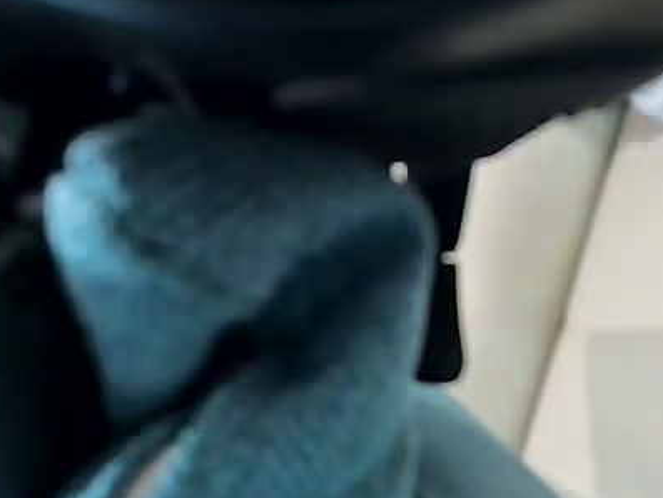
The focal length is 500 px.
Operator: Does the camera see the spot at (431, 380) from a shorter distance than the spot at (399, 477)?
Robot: No.
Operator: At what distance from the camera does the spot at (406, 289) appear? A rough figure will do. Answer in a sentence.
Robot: The camera is separated from the spot at (406, 289) by 0.07 metres.
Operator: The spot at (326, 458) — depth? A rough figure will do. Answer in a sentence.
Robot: The estimated depth of the spot at (326, 458) from the camera is 0.07 metres.
